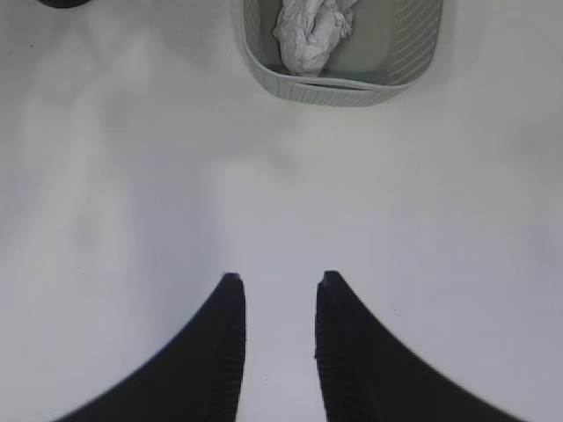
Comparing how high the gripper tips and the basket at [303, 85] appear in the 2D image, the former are lower.
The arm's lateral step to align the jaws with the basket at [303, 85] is 1 inch to the right.
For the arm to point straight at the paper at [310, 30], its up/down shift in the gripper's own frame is 2 inches up.
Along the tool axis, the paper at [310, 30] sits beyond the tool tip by 12 inches.
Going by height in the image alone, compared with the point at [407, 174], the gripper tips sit lower.
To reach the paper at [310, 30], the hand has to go right.
